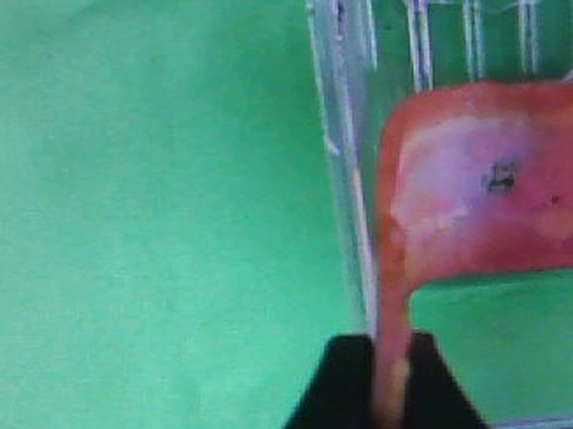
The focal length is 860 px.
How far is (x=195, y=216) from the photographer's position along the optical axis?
19.3 centimetres

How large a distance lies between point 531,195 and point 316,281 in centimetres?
5.3

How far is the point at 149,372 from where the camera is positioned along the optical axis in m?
0.210

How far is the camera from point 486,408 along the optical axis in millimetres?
208

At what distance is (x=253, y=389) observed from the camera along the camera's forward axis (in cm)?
21.0

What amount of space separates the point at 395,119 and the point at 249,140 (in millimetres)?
33

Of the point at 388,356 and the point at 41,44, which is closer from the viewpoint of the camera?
the point at 388,356

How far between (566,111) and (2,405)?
0.147 metres

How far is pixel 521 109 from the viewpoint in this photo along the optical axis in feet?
0.553

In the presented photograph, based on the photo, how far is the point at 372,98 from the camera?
0.177 meters

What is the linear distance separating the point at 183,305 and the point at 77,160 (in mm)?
40

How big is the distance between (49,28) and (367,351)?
0.104 m

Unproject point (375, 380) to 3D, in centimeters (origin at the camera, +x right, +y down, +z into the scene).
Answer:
(1.1, 2.0, 10.3)

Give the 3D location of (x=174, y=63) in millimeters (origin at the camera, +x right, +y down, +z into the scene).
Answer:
(-23, -31, 179)

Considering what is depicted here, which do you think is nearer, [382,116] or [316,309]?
[382,116]

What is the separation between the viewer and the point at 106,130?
0.186 metres

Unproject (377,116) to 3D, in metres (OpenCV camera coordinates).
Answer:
(0.019, -0.020, 0.178)

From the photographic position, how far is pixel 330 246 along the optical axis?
0.634ft

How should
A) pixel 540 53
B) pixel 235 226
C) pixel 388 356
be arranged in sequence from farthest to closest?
pixel 235 226 → pixel 540 53 → pixel 388 356

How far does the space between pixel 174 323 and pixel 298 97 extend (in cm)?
6.2

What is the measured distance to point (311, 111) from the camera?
18.1 centimetres

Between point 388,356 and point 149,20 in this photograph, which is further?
point 149,20

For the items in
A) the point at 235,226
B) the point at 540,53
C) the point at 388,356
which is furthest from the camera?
the point at 235,226
